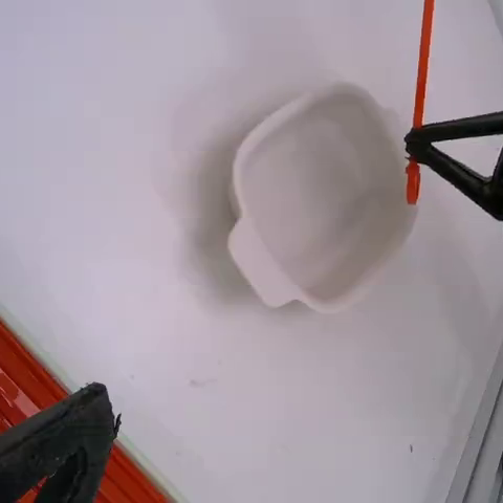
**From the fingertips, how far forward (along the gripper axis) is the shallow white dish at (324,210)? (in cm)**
26.7 cm

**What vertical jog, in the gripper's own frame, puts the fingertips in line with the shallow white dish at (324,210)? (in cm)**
down: 4.9 cm

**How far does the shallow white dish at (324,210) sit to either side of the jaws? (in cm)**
right: 1.1 cm

